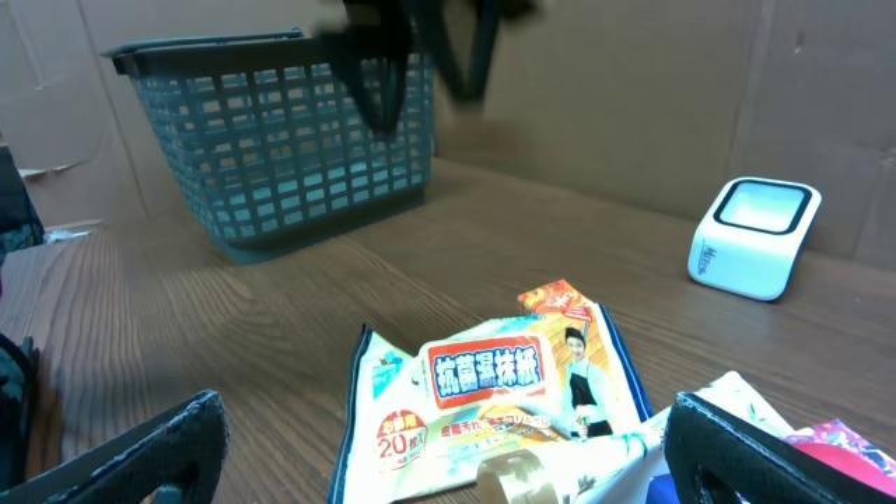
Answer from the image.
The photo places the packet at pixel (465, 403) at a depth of 30.5 centimeters.
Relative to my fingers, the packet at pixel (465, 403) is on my right.
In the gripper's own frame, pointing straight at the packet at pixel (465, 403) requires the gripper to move down.
